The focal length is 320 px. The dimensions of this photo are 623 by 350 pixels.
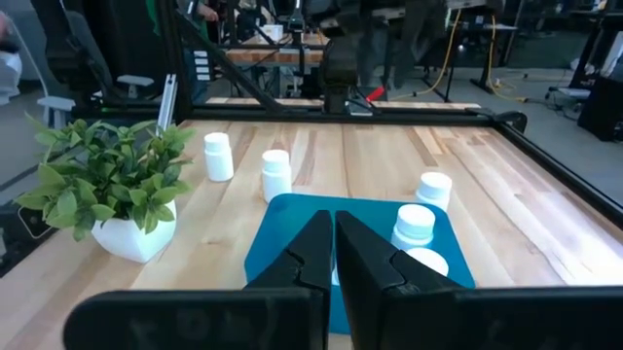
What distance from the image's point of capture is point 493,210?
1.462 ft

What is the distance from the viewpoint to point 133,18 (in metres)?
2.769

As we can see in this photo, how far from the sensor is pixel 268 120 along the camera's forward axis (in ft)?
2.458

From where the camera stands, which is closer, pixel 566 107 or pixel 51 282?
pixel 51 282

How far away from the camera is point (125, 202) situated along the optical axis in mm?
310

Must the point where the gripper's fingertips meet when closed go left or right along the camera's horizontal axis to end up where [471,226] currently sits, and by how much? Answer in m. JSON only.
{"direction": "right", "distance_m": 0.203}

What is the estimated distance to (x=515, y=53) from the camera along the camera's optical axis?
15.292 feet

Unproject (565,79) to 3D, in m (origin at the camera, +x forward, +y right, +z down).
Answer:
(4.272, 3.494, -1.276)

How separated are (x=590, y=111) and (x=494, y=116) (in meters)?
3.205

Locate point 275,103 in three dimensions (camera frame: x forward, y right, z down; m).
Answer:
(0.748, -0.078, -0.163)

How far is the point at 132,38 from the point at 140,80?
872 mm

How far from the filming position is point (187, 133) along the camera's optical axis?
0.340 m

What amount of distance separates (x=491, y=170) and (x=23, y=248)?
676 millimetres

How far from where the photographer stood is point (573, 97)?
344.7 cm

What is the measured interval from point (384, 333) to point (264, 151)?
563 mm

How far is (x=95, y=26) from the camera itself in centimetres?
269.6

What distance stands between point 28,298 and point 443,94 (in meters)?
3.971

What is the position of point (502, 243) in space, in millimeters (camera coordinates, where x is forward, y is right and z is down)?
(385, 237, 87)

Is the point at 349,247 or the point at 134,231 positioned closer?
the point at 349,247

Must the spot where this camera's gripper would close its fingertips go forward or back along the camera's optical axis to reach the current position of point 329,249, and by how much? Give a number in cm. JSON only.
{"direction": "back", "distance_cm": 3.4}

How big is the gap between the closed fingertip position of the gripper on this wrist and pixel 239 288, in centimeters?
25.2

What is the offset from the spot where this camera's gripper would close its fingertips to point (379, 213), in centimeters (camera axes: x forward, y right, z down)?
(22.5, 6.3, 2.4)

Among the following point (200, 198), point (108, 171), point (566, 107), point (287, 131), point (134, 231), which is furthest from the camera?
point (566, 107)

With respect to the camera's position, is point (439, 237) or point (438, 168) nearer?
point (439, 237)

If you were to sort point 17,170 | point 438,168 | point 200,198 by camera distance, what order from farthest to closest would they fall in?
point 17,170 > point 438,168 > point 200,198

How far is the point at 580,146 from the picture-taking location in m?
2.663

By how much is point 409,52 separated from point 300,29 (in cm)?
166.3
